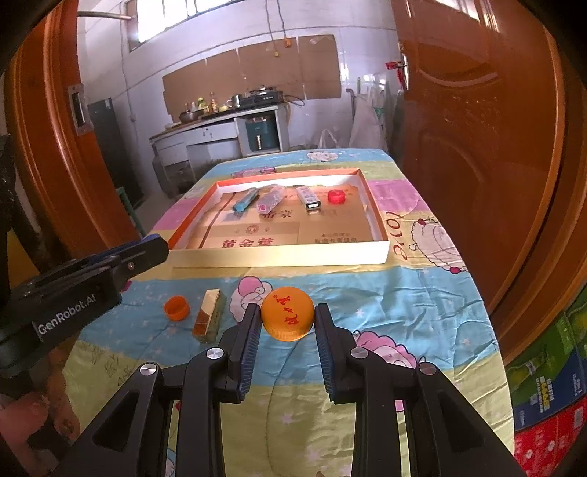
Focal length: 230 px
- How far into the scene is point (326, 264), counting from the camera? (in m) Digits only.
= 0.27
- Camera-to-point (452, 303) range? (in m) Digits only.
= 0.19
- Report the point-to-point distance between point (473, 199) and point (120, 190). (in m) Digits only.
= 1.91
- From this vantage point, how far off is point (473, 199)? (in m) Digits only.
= 0.47
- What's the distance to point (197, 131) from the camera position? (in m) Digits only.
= 1.55
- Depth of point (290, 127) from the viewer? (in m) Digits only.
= 1.87
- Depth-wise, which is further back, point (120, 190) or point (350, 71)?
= point (350, 71)
